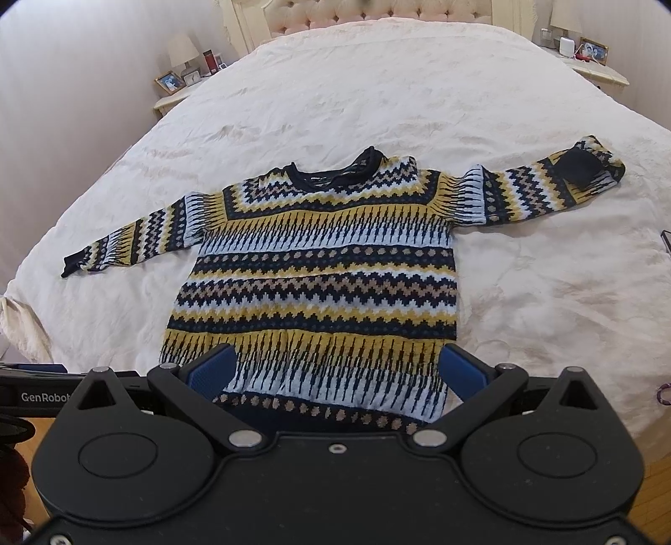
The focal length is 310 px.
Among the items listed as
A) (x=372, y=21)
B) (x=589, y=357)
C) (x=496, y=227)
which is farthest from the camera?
(x=372, y=21)

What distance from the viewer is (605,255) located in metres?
0.307

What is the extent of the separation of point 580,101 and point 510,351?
2.596 ft

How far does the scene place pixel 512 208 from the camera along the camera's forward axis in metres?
0.390

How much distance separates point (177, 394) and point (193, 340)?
1.117 feet

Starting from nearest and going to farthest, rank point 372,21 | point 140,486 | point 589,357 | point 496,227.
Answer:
point 140,486, point 589,357, point 496,227, point 372,21

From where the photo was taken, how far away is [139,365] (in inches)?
15.05

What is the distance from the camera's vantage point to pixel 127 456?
0.141ft

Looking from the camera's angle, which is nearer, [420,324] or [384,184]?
[420,324]

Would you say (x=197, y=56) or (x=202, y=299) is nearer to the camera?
(x=202, y=299)

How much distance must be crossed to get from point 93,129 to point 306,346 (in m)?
1.778

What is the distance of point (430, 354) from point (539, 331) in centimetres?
13.5

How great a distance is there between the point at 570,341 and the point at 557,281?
85 mm

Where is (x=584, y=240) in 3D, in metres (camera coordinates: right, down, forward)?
(0.337, -0.049, 0.333)

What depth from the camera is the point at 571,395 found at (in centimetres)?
7.1

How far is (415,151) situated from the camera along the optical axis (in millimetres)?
520

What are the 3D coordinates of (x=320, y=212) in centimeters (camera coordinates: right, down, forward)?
(-3.1, -9.5, 45.8)

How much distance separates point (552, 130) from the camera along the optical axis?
0.500 m

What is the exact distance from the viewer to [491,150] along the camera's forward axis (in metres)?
0.485

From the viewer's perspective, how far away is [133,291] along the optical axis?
0.467m

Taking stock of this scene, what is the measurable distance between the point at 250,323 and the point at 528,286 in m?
0.350

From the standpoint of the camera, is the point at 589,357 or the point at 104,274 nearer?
the point at 589,357

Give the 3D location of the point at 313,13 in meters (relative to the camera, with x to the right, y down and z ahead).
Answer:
(-0.151, -1.417, 1.227)
